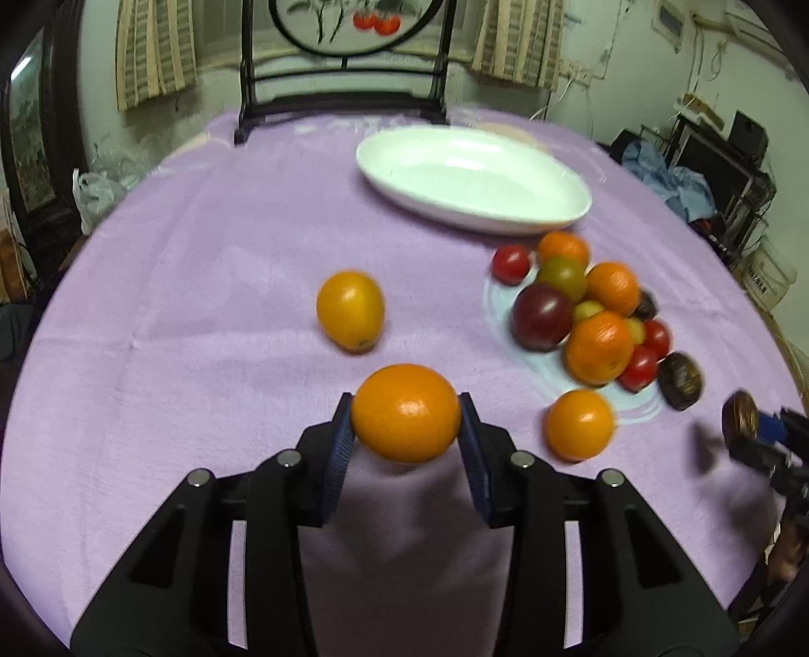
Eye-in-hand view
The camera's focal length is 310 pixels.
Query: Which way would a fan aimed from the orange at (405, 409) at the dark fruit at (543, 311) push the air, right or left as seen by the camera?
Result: Right
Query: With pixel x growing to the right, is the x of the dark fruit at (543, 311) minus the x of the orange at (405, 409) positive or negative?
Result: Positive
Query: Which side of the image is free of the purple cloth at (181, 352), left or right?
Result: Right
